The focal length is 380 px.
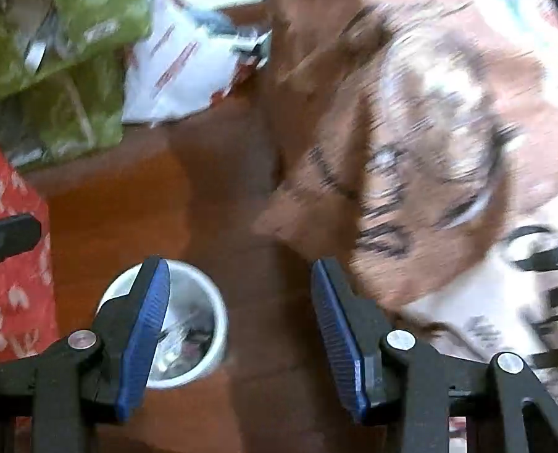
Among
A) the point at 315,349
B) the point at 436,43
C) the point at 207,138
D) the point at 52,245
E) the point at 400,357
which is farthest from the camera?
the point at 207,138

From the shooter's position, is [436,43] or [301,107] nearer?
[436,43]

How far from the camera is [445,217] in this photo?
11.47 inches

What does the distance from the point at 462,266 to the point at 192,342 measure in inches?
19.92

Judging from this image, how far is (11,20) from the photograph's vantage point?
0.420 metres

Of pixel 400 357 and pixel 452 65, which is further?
pixel 452 65

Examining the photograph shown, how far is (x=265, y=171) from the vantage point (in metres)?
0.825

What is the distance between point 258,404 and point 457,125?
54.4cm

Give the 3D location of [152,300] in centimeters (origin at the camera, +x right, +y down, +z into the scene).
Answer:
(-3.3, 2.1, 9.8)

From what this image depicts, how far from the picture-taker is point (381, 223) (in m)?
0.318

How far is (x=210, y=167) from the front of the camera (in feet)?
2.721

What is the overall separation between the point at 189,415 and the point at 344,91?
1.887 ft

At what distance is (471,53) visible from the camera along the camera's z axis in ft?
0.944

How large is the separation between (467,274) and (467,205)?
5.6cm

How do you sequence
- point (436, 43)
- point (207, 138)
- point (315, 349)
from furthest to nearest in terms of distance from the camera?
point (207, 138)
point (315, 349)
point (436, 43)

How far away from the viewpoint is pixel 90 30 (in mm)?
488

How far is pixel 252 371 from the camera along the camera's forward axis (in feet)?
2.102

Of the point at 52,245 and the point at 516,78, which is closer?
the point at 516,78

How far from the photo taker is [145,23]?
0.532 metres

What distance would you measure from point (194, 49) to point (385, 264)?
67.7cm

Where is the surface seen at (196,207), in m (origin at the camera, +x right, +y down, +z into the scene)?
(-0.172, -0.038, 0.784)

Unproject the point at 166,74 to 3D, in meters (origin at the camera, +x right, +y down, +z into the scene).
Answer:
(-0.254, -0.345, 0.790)

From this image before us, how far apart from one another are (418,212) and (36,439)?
0.303m
